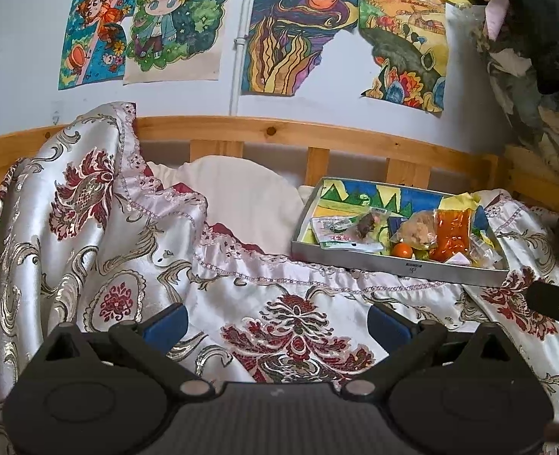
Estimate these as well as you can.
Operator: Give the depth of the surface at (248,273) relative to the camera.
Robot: Roughly 38.2 cm.
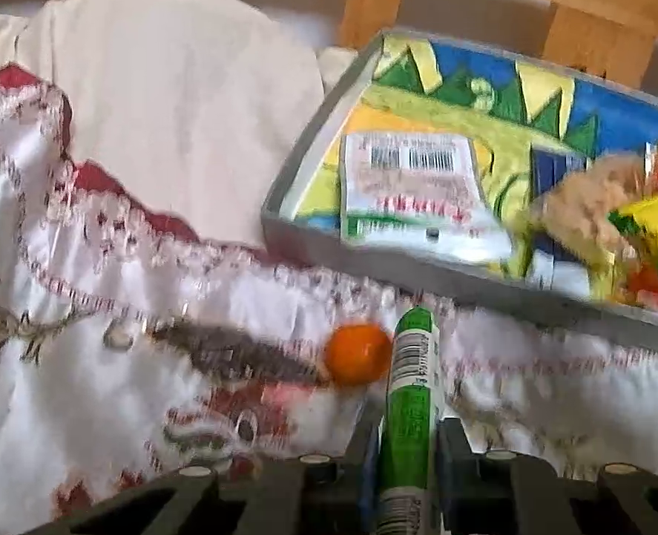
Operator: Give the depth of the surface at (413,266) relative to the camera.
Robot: Roughly 29.8 cm.
